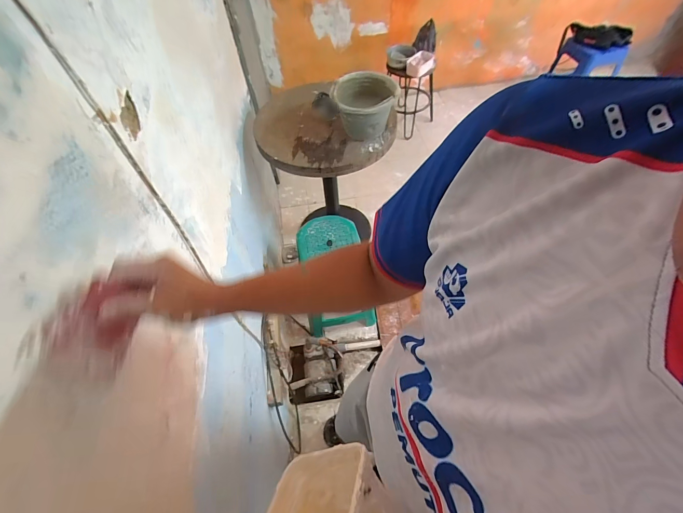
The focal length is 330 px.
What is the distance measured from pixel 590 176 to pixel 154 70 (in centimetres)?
74.2

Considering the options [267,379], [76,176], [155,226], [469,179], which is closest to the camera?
[469,179]

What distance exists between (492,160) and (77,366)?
0.438 m

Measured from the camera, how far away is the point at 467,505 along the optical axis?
0.274 meters

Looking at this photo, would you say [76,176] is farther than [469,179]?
Yes

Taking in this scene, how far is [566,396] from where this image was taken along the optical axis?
7.26 inches

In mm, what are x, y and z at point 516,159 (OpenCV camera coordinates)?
(117, -65, 219)

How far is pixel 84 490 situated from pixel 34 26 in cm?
49.2

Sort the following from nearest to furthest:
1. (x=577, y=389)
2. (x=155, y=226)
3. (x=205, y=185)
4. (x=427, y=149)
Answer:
(x=577, y=389) < (x=155, y=226) < (x=205, y=185) < (x=427, y=149)

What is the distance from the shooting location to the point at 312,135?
1332 mm

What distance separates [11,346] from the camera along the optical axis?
283mm

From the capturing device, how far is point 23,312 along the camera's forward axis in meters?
0.300

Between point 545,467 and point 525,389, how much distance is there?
48 millimetres

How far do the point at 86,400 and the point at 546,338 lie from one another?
44.1 cm

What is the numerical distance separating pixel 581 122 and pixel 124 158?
1.840 feet

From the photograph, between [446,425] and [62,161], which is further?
[62,161]

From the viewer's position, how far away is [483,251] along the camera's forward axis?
22.7 cm

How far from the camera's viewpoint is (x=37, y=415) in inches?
11.70

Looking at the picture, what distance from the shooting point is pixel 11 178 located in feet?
1.001

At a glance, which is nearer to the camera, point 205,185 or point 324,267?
point 324,267

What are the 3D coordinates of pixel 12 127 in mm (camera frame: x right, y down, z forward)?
(-316, -123, 314)

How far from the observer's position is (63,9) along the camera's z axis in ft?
1.323

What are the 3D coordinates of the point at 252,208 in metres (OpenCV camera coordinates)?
(-0.359, -0.192, 1.319)
